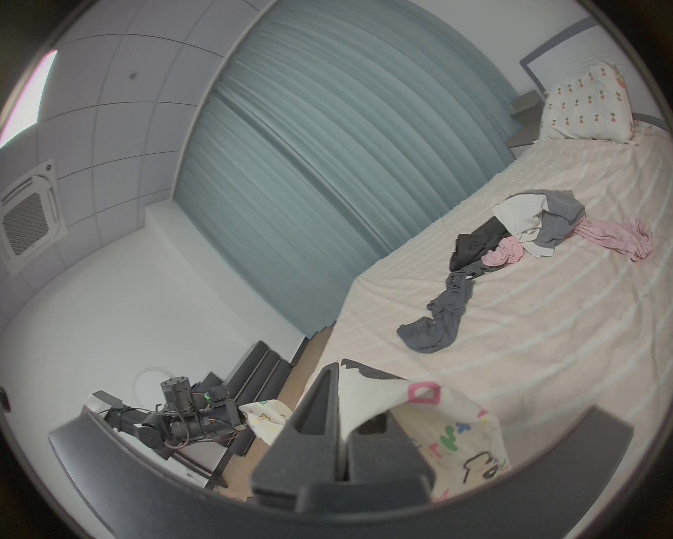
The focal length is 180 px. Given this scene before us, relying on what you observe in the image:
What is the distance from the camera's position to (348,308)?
44.65 inches

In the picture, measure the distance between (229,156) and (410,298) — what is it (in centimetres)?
206.1

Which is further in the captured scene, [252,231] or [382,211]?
[252,231]

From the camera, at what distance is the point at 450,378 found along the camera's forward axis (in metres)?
0.324

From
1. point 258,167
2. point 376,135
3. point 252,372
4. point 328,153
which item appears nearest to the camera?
point 376,135

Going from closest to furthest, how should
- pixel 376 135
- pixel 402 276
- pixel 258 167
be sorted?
pixel 402 276
pixel 376 135
pixel 258 167

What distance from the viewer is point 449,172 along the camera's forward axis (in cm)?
110.6

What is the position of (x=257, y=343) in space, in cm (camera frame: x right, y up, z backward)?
(-95.6, -88.1, -201.1)

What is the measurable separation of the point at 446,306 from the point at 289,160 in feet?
5.175

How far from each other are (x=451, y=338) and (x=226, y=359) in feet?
7.870

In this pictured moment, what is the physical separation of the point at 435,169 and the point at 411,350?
1.279 meters

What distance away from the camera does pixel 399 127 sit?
1.064 meters

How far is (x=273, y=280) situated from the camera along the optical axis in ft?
6.950

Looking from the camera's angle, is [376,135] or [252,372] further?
[252,372]

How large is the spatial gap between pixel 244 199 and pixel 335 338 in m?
1.649

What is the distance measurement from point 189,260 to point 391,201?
7.654ft

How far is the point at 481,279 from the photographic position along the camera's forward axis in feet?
1.497

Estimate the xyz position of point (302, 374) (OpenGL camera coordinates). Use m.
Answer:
(-0.366, -1.136, -1.801)

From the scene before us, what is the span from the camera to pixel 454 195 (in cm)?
117.0

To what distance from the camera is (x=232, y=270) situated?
2209mm

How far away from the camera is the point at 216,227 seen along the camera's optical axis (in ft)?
6.545

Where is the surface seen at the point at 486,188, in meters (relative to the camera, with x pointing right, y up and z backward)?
(0.860, 0.466, -0.793)

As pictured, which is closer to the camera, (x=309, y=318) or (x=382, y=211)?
(x=382, y=211)
